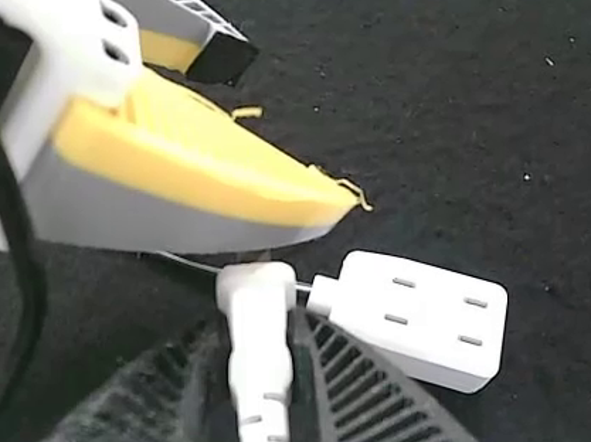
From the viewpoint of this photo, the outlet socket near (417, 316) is 0.180 m away.
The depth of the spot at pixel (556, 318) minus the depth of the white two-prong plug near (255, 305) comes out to 0.090 m.
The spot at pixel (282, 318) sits 0.116 m from the camera.
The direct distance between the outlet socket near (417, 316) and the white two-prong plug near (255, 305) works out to 0.078 m.
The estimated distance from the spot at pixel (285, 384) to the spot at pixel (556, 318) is 0.128 m.
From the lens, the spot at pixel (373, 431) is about 0.092 m away.
